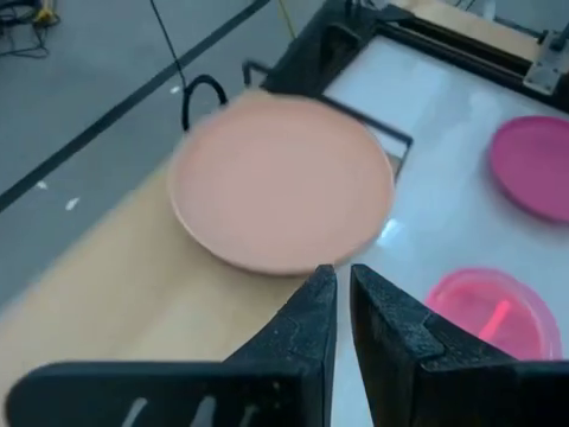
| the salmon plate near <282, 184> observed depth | 38.0cm |
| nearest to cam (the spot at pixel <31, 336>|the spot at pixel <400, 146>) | The spot at pixel <31, 336> |
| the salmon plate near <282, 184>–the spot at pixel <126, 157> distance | 152.8cm |
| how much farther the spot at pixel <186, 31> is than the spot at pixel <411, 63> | 146.9cm |
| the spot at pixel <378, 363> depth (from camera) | 7.5cm |
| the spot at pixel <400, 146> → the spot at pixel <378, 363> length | 56.1cm |
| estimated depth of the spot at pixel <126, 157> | 172.6cm |
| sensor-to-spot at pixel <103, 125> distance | 181.5cm |
